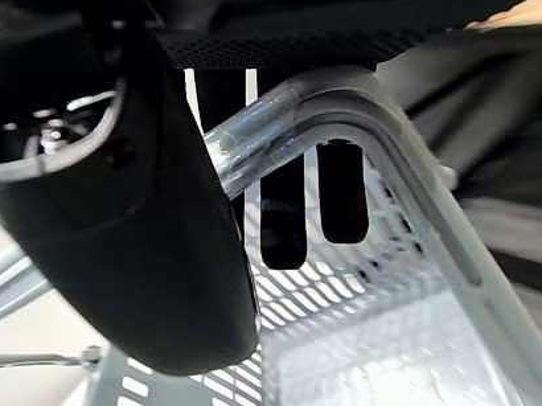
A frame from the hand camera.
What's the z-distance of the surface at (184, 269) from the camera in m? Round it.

0.07

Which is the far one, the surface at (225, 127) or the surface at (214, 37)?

surface at (225, 127)

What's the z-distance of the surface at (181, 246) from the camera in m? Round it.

0.06

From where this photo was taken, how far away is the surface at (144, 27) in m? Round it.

0.05

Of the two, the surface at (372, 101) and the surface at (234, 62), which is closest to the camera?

surface at (234, 62)

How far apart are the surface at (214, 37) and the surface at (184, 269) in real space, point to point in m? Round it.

0.04

